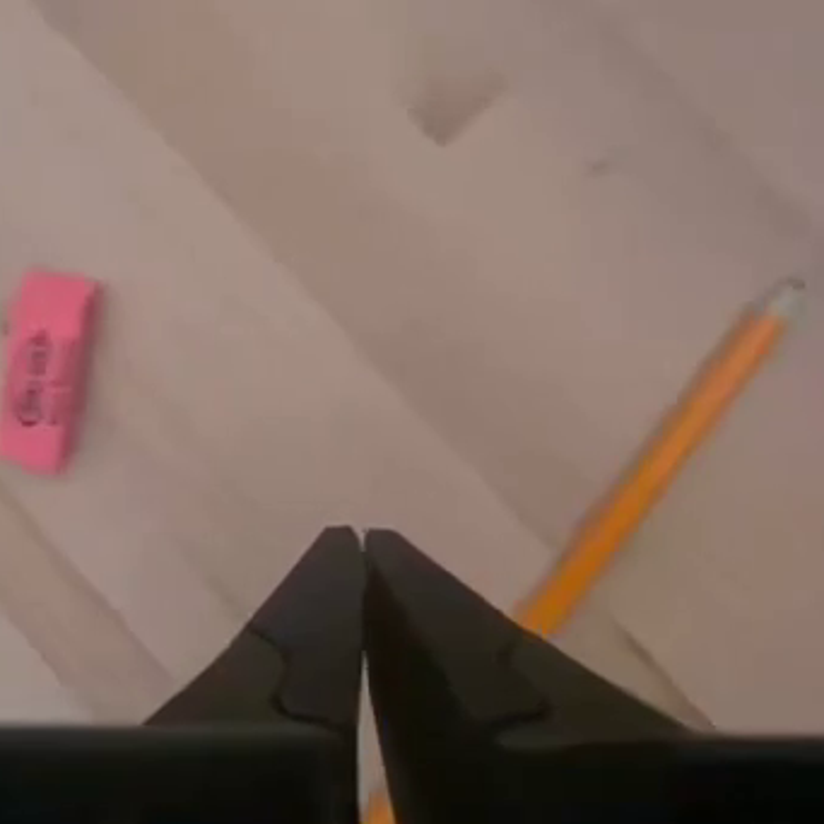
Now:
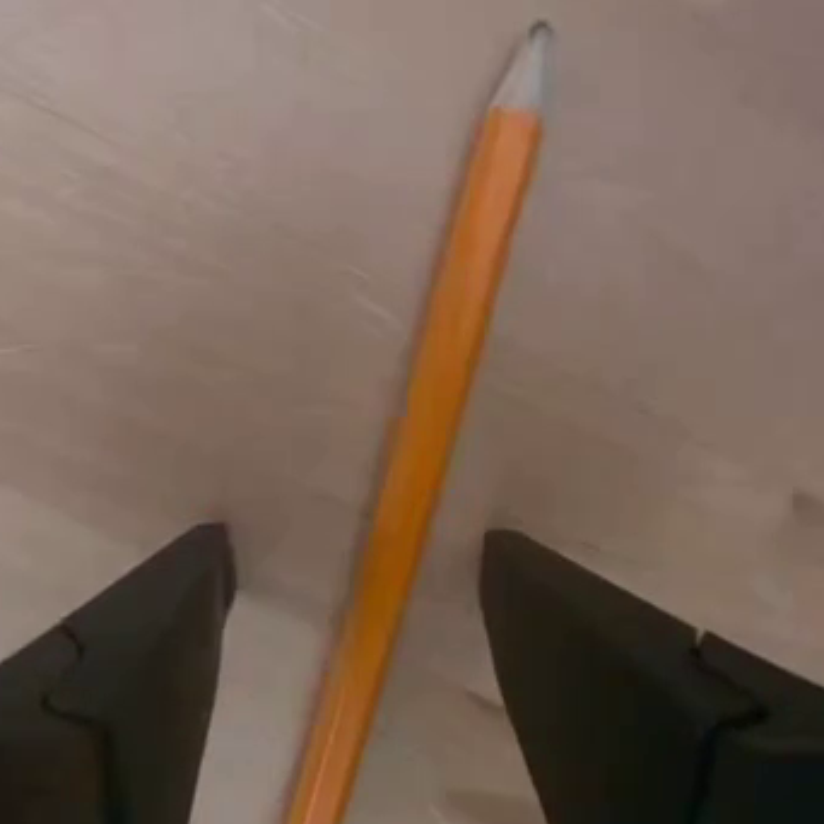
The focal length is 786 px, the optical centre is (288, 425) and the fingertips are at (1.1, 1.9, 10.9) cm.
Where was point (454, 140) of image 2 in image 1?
[734, 311]
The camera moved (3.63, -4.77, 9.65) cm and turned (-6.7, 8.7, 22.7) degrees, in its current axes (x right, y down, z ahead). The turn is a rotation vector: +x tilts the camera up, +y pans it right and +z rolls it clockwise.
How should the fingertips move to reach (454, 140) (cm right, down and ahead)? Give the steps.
In image 1: (734, 311)
Lens distortion: too large to triangulate
Estimated depth ≈ 9.3 cm
Right of the camera = (x - centre x) * depth / focal length = (454 - 288) * 9.3 / 786 = 2.0 cm
Down from the camera = (y - centre y) * depth / focal length = (140 - 425) * 9.3 / 786 = -3.4 cm
Offset = (right, down, depth) - fingertips = (2.0, -3.4, 9.3) - (1.1, 1.9, 10.9) = (0.9, -5.3, -1.6) cm
Would the fingertips close on that exact spot? no
